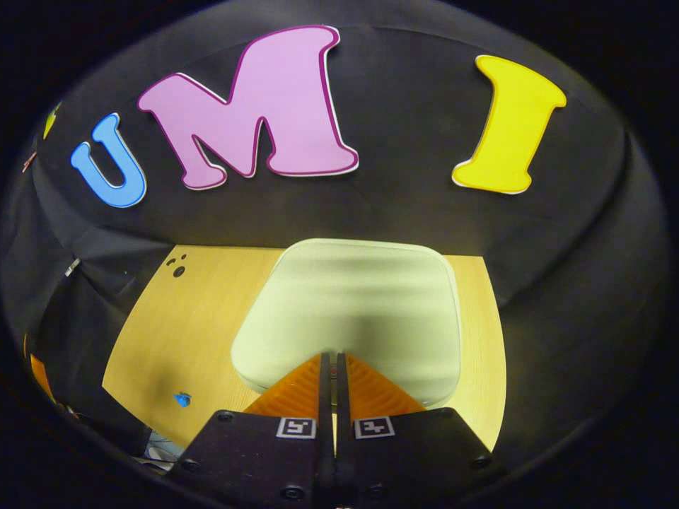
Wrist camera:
Question: How far away from the viewer does point (378, 158) sit in cm?
Answer: The camera sees point (378, 158) at a depth of 32.3 cm.

Question: How far away from the viewer does point (445, 256) sit in cm?
Answer: The camera is separated from point (445, 256) by 60.7 cm.

Question: For this image, determine the depth of point (156, 244). Measure in cm.
Answer: The z-distance from the camera to point (156, 244) is 71.3 cm.

